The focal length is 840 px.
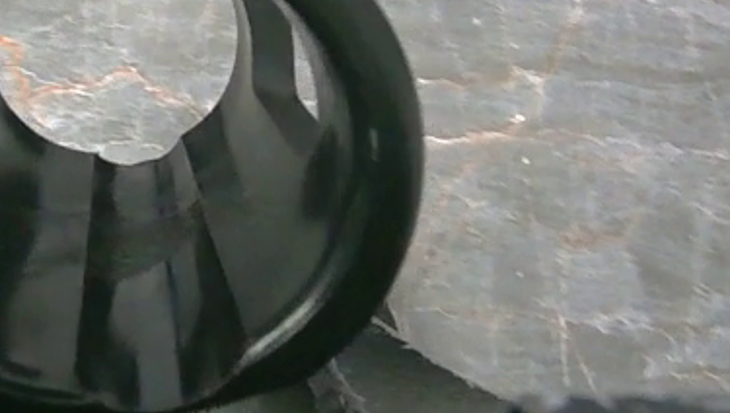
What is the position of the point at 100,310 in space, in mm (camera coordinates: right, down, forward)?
(-28, 11, 88)

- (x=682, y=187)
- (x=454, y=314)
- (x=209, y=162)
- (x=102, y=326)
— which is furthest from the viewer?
(x=682, y=187)

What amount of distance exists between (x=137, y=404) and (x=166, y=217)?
0.038 metres

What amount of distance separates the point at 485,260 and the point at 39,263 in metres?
0.199

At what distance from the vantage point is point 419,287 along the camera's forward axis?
0.270m

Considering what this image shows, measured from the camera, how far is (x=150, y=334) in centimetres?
8.6

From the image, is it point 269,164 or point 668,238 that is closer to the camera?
point 269,164

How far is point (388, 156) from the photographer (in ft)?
0.242

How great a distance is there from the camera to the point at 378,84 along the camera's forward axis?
0.072 m

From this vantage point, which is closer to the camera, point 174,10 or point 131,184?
point 131,184

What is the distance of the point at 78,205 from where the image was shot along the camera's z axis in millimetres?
110

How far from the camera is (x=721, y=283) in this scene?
286 mm

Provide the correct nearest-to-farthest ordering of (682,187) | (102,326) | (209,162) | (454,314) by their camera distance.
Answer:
(102,326), (209,162), (454,314), (682,187)

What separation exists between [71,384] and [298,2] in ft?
0.129

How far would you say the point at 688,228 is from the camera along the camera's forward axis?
29.0cm

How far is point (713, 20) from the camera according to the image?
0.312 m

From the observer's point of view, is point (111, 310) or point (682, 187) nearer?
point (111, 310)

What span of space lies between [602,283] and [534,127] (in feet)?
0.175

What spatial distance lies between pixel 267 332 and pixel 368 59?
0.026 metres

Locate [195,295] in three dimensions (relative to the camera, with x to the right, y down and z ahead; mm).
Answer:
(-18, 10, 90)

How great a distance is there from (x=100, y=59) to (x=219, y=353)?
0.710 ft

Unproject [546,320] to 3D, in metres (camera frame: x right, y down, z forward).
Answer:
(0.053, 0.034, 0.274)

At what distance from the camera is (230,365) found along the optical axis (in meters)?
0.077
